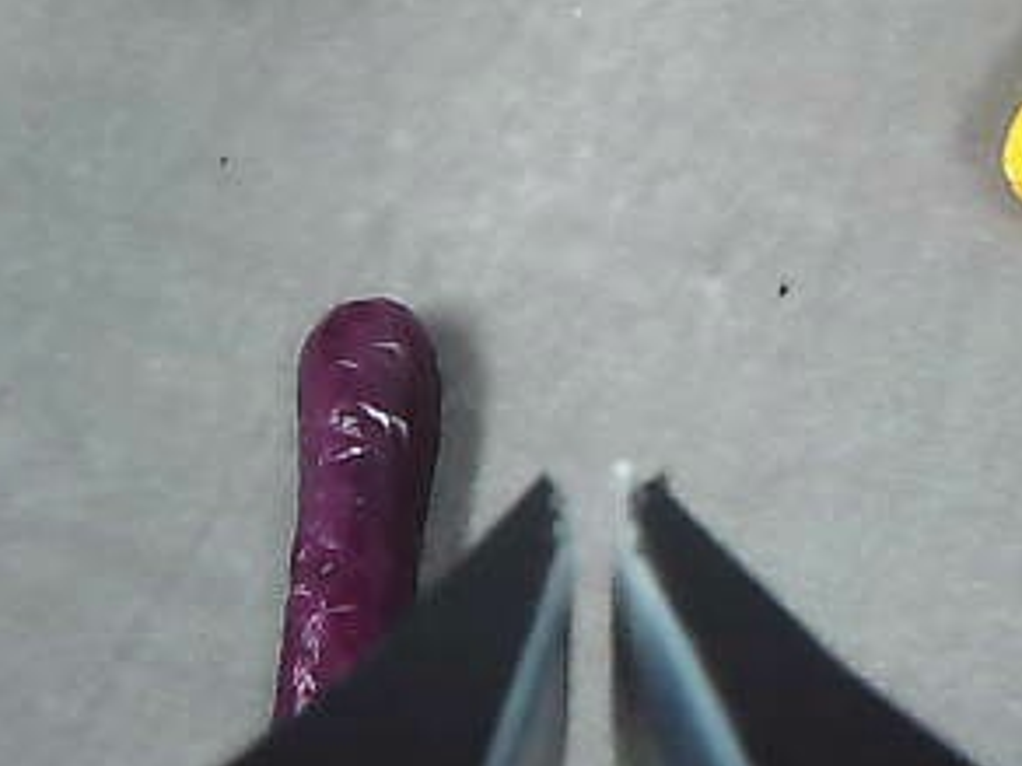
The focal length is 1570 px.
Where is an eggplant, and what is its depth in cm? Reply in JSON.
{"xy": [365, 355], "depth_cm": 46.6}
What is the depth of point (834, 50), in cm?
56.1
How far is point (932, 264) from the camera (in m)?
0.502
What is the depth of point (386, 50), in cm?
59.6
